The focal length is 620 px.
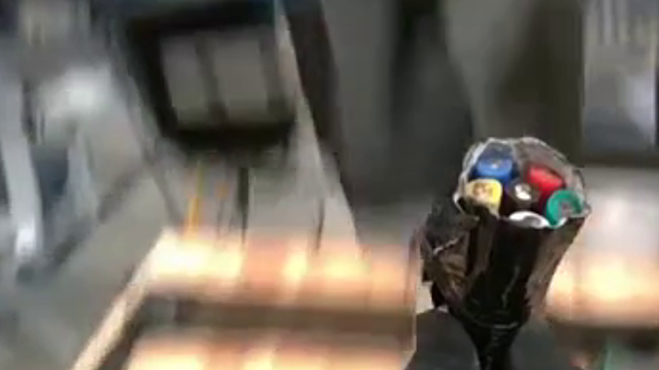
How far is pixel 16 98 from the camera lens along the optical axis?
4.815 feet

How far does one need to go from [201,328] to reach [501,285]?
0.617m

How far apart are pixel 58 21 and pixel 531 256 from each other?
10.500 feet

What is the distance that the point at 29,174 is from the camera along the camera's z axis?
5.008ft

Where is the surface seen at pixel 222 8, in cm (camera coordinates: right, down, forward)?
(-2.8, -4.8, 18.2)

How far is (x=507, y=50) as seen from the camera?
0.140 metres

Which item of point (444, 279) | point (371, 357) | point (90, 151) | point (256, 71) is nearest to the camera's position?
point (444, 279)

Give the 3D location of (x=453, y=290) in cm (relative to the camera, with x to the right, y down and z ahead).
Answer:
(1.8, 1.5, 8.8)

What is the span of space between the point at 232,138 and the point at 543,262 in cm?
13.1

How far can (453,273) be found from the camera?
8.7cm

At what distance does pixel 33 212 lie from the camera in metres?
1.556

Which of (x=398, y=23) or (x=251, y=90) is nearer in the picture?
(x=398, y=23)

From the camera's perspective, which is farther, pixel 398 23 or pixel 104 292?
pixel 104 292

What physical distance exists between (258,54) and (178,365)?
1.669ft

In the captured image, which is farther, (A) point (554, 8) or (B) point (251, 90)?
(B) point (251, 90)

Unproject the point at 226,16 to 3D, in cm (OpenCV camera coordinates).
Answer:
(-2.7, -4.6, 18.2)

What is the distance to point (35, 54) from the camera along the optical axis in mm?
2928

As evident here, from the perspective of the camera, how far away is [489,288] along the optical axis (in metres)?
0.084

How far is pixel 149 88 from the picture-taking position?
0.187 metres

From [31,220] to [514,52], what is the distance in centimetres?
159.7

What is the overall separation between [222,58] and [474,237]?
12.3 centimetres

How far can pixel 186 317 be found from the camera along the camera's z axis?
0.668 meters

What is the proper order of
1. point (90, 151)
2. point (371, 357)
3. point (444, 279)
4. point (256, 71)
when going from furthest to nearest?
1. point (90, 151)
2. point (371, 357)
3. point (256, 71)
4. point (444, 279)
